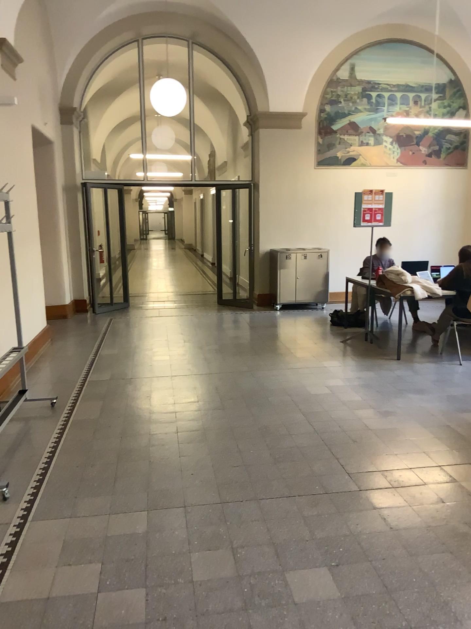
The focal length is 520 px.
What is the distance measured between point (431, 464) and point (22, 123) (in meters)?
3.84

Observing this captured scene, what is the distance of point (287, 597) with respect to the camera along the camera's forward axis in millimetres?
2145

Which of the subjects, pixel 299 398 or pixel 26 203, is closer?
pixel 26 203

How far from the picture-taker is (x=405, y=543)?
2469mm

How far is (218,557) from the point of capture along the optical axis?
238 cm

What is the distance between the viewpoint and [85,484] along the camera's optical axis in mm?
3039

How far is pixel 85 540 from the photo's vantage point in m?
2.51

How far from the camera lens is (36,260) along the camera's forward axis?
14.3 feet

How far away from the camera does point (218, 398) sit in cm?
447

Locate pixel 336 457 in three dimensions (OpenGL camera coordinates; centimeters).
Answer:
(66, -96, -336)

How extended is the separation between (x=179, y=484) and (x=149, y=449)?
52 centimetres

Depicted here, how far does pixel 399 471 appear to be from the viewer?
3148 millimetres

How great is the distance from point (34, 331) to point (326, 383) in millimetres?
2650

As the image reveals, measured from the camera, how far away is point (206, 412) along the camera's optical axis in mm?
4148

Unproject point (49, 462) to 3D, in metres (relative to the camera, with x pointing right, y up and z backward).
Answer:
(-1.17, -0.98, -3.30)

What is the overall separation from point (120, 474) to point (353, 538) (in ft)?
4.67

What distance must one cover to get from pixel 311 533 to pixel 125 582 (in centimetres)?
91

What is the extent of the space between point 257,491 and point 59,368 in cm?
274

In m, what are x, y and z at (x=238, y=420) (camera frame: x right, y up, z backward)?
(0.03, -0.86, -4.00)
